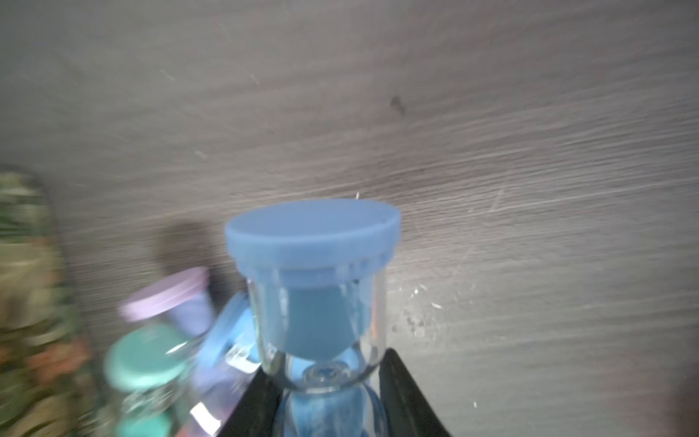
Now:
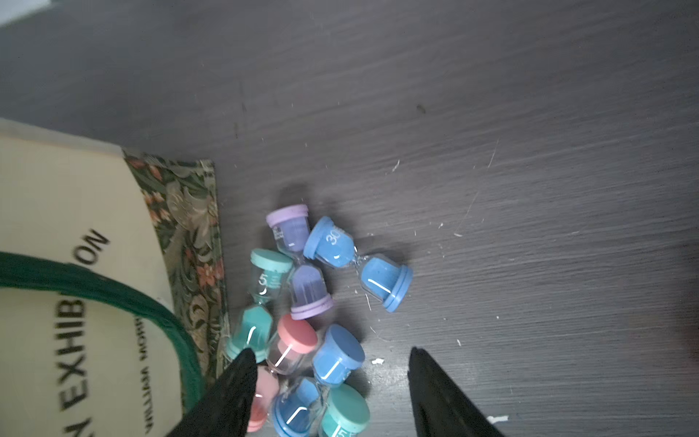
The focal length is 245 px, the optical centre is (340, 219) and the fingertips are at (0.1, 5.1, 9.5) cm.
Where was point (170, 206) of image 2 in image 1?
out of view
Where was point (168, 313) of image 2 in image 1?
out of view
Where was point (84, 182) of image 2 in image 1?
out of view
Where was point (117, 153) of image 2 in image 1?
out of view
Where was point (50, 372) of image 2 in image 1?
out of view
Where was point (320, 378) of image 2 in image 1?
out of view
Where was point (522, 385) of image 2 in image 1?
out of view
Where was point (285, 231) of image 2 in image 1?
[171, 315]
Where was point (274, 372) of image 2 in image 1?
out of view
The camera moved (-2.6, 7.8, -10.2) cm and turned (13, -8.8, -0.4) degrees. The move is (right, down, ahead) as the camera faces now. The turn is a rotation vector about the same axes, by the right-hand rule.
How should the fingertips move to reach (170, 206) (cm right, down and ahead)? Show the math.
Same point in image 1: out of view, so can't triangulate
Depth by eye: about 24.1 cm
Right of the camera = (x - centre x) * depth / focal length = (170 - 340) * 24.1 / 245 = -16.7 cm
Down from the camera = (y - centre y) * depth / focal length = (206 - 219) * 24.1 / 245 = -1.3 cm
Offset = (right, down, depth) - fingertips = (-16.7, -1.3, 24.1) - (0.1, 5.1, 9.5) = (-16.8, -6.4, 14.6) cm
Would closing now pinch that exact spot? no
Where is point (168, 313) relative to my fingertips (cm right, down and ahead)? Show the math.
Same point in image 1: out of view, so can't triangulate
Depth by eye: about 18.2 cm
Right of the camera: about -12.8 cm
Down from the camera: about 6.5 cm
Offset = (right, down, depth) - fingertips = (-12.8, 6.5, 18.2) - (0.1, 5.1, 9.5) = (-12.9, 1.4, 8.7) cm
Would closing now pinch that exact spot? no
